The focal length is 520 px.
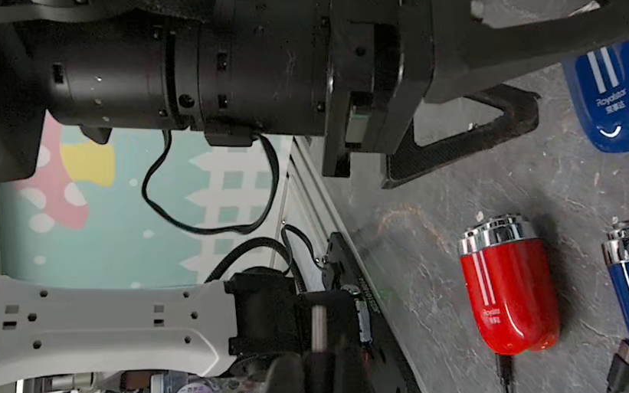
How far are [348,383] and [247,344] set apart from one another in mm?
377

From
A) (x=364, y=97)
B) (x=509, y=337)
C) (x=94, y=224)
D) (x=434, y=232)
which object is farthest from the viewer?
(x=94, y=224)

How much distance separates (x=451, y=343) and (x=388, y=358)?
9.3 centimetres

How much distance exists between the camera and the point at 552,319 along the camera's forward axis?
0.30 meters

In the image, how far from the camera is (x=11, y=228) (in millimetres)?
728

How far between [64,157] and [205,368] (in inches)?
15.58

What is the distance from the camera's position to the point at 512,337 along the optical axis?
0.31 m

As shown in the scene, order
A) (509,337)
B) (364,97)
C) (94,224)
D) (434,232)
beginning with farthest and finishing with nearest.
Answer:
(94,224) → (434,232) → (509,337) → (364,97)

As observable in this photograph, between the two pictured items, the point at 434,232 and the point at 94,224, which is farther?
the point at 94,224

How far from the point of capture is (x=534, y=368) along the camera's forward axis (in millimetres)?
331

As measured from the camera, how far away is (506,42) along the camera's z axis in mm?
143

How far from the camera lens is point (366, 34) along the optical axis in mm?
148

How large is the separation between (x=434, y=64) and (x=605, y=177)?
0.18 metres

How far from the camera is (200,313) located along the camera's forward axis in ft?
1.47

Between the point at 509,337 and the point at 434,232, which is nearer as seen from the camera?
the point at 509,337

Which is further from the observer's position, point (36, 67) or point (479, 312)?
point (479, 312)

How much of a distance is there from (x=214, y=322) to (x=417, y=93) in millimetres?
346

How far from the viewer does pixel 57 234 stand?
752 millimetres

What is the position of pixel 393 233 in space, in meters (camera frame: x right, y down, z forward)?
(0.074, 0.028, 0.494)

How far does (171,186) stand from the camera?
2.531 ft

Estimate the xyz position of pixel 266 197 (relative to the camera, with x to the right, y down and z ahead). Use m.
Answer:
(-0.076, -0.005, 0.829)

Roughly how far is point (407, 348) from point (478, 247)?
0.18m

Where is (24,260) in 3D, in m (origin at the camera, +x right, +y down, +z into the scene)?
(-0.418, 0.079, 0.759)
